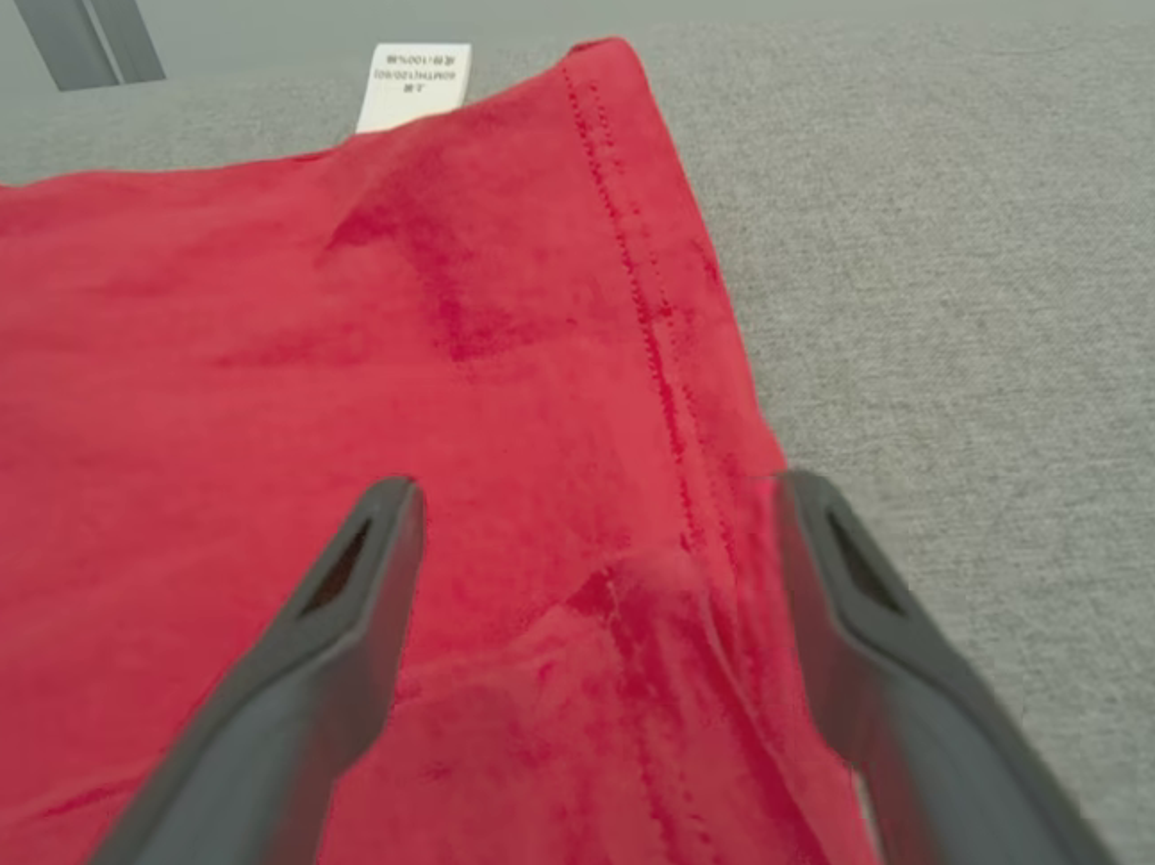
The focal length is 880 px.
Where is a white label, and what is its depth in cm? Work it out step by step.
Position in the image: (418, 74)
Edge pixels: (367, 86), (464, 89)
Size in the image = sqrt((464 - 367)^2 + (89 - 86)^2) = 97 px
True size ≈ 2.6 cm
Depth = focal length * true size / size in the image = 880 * 2.6 / 97 = 23.6 cm
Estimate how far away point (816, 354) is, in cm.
17.5
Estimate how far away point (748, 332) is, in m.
0.18
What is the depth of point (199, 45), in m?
0.60
